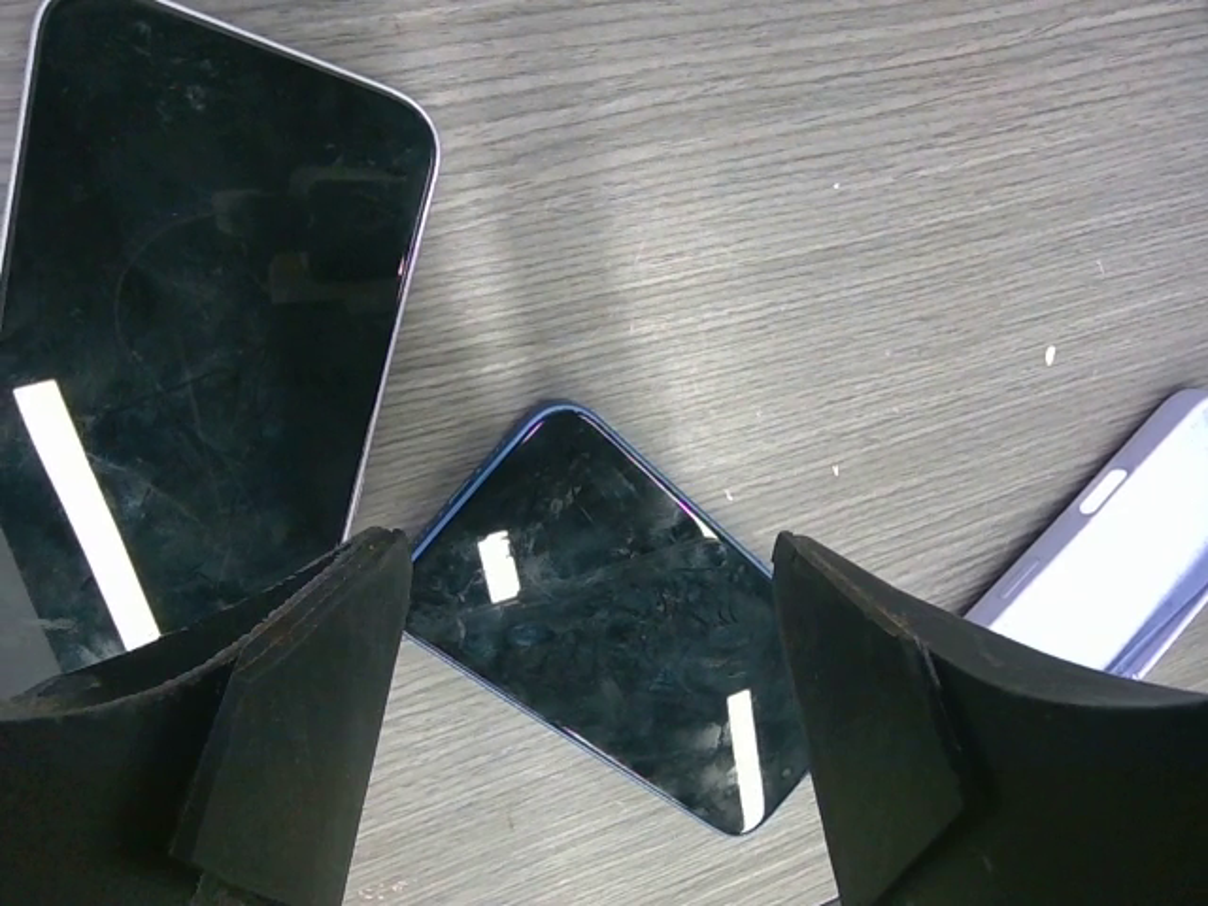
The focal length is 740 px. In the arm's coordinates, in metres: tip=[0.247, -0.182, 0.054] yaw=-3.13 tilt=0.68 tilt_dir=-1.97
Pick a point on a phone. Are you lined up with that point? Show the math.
Phone: at (572, 580)
Going straight down, the gripper lands at: (546, 495)
Offset right in the image ~ 0.007 m
Offset up in the image ~ -0.023 m
Image right, in the arm's axes = (cos(yaw), sin(yaw)) = (cos(-3.13), sin(-3.13)) = (-1.000, -0.012)
Image up, in the arm's axes = (-sin(yaw), cos(yaw)) = (0.012, -1.000)
Move = offset right * image right + offset up * image up = 0.007 * (-1.000, -0.012) + (-0.023) * (0.012, -1.000) = (-0.007, 0.023) m
Goal = tip + move = (0.247, -0.182) + (-0.007, 0.023) = (0.240, -0.159) m
Length of the move = sqrt((-0.007)**2 + 0.023**2) = 0.024 m
Lined up (within 0.02 m)? 0.024 >= 0.02, so no
